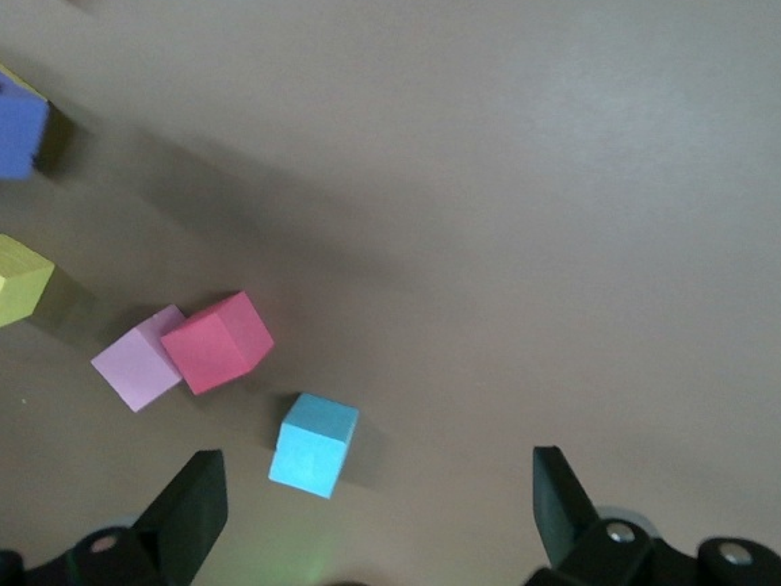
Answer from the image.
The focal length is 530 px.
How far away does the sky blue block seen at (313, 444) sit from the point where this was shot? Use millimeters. About 458 mm from the camera.
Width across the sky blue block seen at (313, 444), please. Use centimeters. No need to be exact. Maybe 6 cm.
